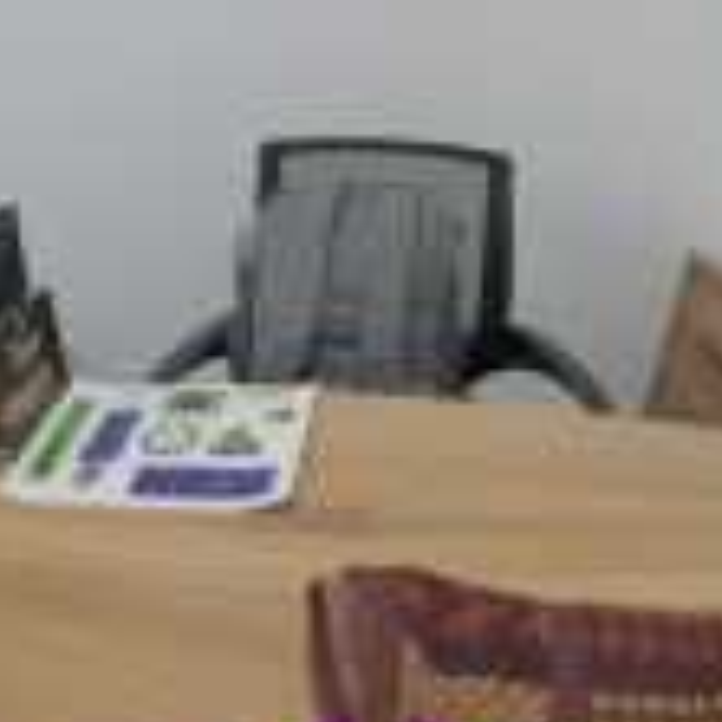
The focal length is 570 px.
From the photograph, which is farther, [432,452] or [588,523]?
[432,452]

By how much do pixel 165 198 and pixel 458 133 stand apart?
2.490 feet

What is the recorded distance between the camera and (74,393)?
40.5 centimetres

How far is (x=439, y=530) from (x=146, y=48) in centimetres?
146.4

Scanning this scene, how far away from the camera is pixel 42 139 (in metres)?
1.317

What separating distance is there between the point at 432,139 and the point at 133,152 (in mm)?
763

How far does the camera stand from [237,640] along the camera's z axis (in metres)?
0.223

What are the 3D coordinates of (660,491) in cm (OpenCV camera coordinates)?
(19.5, 7.5, 32.8)

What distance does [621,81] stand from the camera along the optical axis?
1.260 meters

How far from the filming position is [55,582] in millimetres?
245

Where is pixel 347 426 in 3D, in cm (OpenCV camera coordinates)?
(-0.9, 4.2, 37.7)

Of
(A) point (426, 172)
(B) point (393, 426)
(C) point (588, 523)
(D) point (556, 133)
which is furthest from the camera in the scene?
(D) point (556, 133)

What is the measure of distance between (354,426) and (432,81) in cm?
120.9

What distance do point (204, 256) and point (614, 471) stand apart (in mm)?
1340

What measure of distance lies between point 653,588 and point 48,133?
65.66 inches

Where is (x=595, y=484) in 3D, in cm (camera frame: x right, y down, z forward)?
(14.7, 7.2, 33.0)

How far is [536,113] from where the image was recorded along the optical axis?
52.02 inches

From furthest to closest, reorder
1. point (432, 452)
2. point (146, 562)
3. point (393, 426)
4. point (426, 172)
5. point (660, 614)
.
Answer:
1. point (426, 172)
2. point (393, 426)
3. point (432, 452)
4. point (146, 562)
5. point (660, 614)

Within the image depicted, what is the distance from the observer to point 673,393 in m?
1.101

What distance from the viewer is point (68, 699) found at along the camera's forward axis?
0.187 m

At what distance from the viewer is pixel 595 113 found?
4.293 feet

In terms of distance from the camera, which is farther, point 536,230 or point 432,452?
point 536,230
